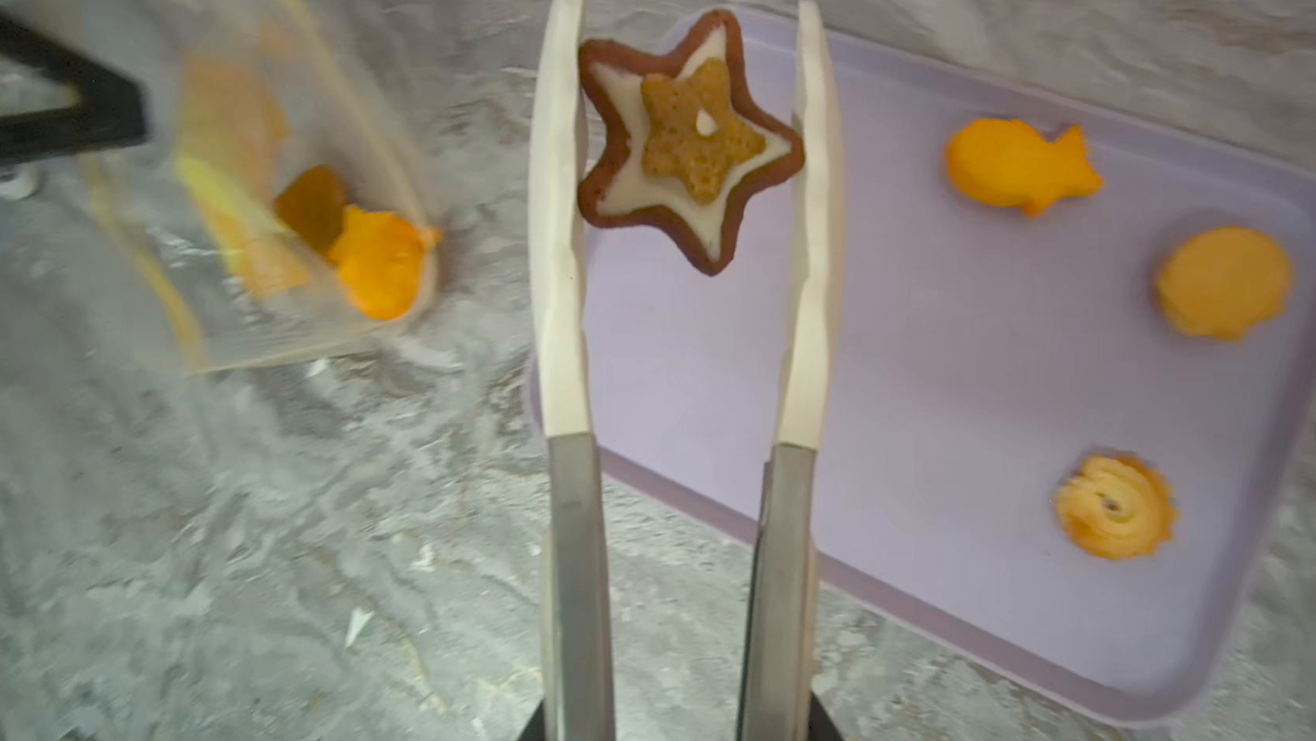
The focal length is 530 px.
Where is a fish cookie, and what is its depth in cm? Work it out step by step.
Pixel: (1016, 166)
Opposite edges: (944, 160), (1100, 176)
Apparent span = sqrt((1100 - 944)**2 + (176 - 160)**2) = 157 px
True span ~ 6.4 cm
Distance from the camera = focal length * true span / apparent span = 530 * 6.4 / 157 = 21.6 cm
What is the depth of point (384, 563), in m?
0.279
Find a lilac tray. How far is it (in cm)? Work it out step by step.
Pixel: (936, 413)
Opposite edges: (947, 643), (1108, 110)
Apparent span = sqrt((1108 - 947)**2 + (643 - 110)**2) = 557 px
True span ~ 22.9 cm
Distance from the camera = focal length * true span / apparent span = 530 * 22.9 / 557 = 21.8 cm
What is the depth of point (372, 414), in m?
0.288
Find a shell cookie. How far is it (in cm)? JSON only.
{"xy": [1221, 282], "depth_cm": 20.9}
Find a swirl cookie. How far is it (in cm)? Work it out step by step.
Pixel: (1116, 507)
Opposite edges: (1082, 550), (1152, 471)
Apparent span = sqrt((1152 - 1082)**2 + (550 - 471)**2) = 106 px
True span ~ 4.1 cm
Distance from the camera = focal length * true span / apparent span = 530 * 4.1 / 106 = 20.5 cm
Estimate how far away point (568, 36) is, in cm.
10.3
